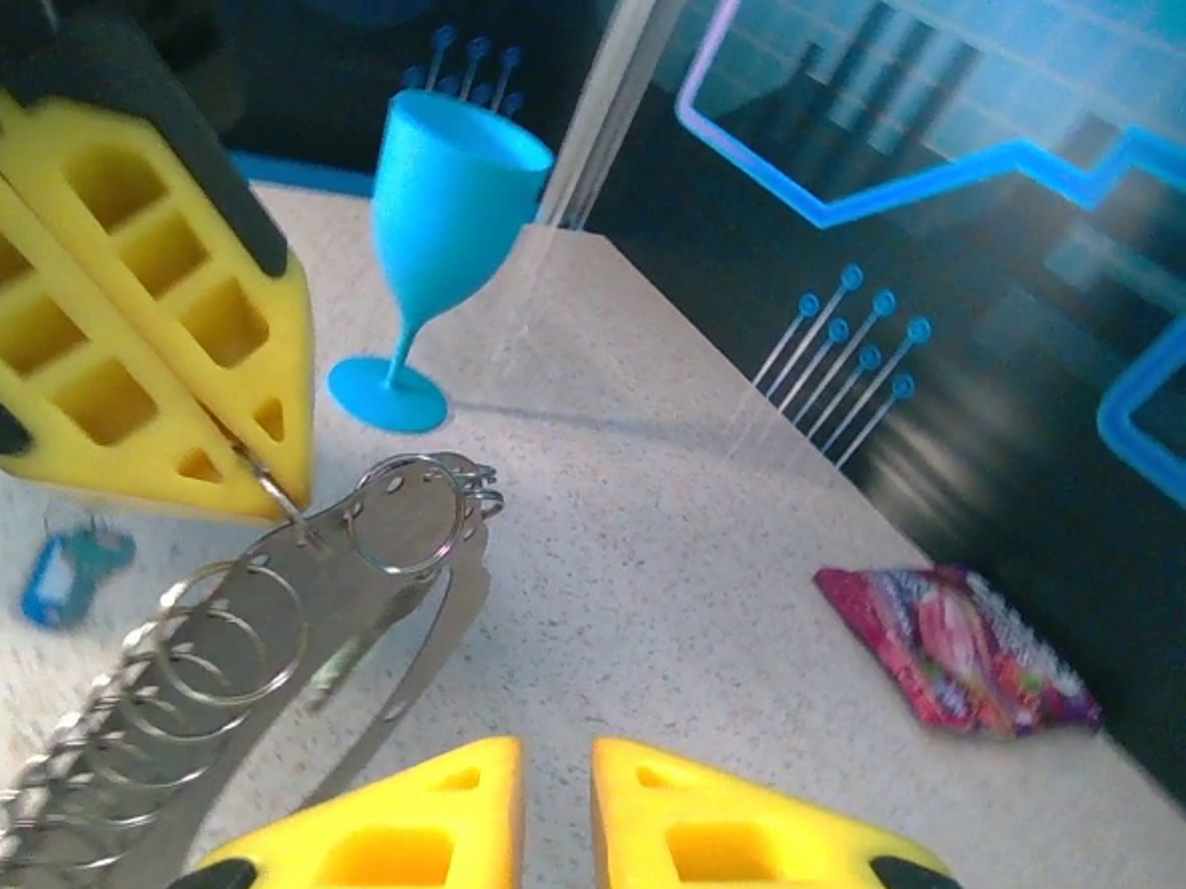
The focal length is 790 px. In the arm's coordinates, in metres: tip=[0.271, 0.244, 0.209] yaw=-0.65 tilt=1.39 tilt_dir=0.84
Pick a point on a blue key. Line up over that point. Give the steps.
Blue key: at (65, 568)
Spot straight below the gripper: below the image
Gap right in the image ~ -0.126 m
Gap up in the image ~ 0.172 m
Image right, in the arm's axes = (cos(yaw), sin(yaw)) = (cos(-0.65), sin(-0.65)) = (0.796, -0.605)
Image up, in the arm's axes = (-sin(yaw), cos(yaw)) = (0.605, 0.796)
Move = gap right * image right + gap up * image up = -0.126 * (0.796, -0.605) + 0.172 * (0.605, 0.796) = (0.004, 0.213) m
New position = tip + move = (0.271, 0.244) + (0.004, 0.213) = (0.275, 0.457) m
Distance to move = sqrt(0.004**2 + 0.213**2) = 0.213 m
Already lined up (within 0.02 m)? 0.213 >= 0.02, so no
